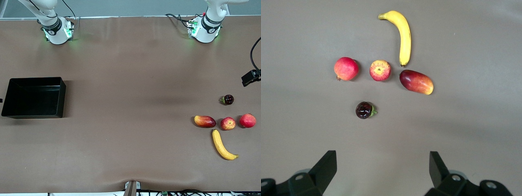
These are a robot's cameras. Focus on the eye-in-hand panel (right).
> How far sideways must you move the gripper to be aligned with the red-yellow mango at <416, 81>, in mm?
Something like 86 millimetres to the right.
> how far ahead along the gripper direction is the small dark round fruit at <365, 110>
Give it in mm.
390 millimetres more.
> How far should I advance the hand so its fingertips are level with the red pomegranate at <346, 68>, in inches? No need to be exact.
14 inches or so.
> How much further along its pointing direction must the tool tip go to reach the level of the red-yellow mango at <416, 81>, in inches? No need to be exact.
Approximately 14 inches.
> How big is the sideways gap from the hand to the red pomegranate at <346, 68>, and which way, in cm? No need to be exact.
Around 14 centimetres to the left.
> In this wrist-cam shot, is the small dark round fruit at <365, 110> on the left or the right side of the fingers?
Left, judging by the image.
